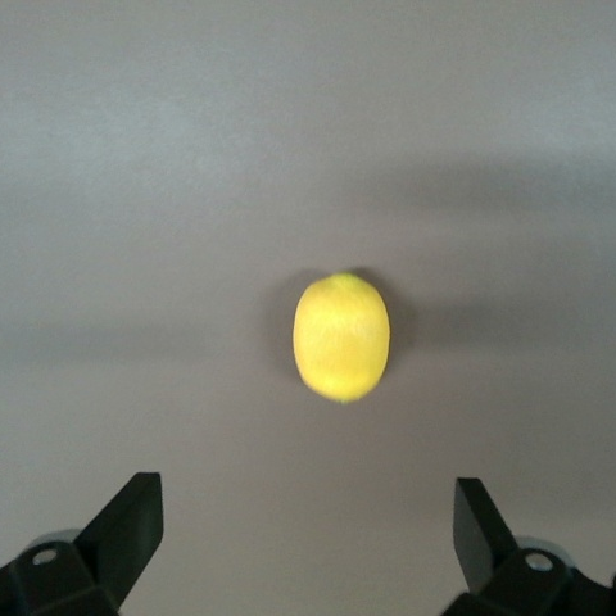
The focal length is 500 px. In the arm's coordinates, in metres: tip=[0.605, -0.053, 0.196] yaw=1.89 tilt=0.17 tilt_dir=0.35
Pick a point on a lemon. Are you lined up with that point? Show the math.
Lemon: at (340, 324)
Spot straight below the gripper: (321, 357)
Error right in the picture ≈ 0.012 m
Error up in the picture ≈ 0.020 m
Picture right, in the arm's axes = (cos(yaw), sin(yaw)) = (cos(1.89), sin(1.89)) = (-0.314, 0.949)
Picture up, in the arm's axes = (-sin(yaw), cos(yaw)) = (-0.949, -0.314)
Move = error right · picture right + error up · picture up = 0.012 · (-0.314, 0.949) + 0.020 · (-0.949, -0.314) = (-0.023, 0.005) m
Goal = tip + move = (0.605, -0.053) + (-0.023, 0.005) = (0.582, -0.048) m
Length of the move = √((-0.023)² + 0.005²) = 0.024 m
Lined up (within 0.02 m)? 0.024 ≥ 0.02, so no
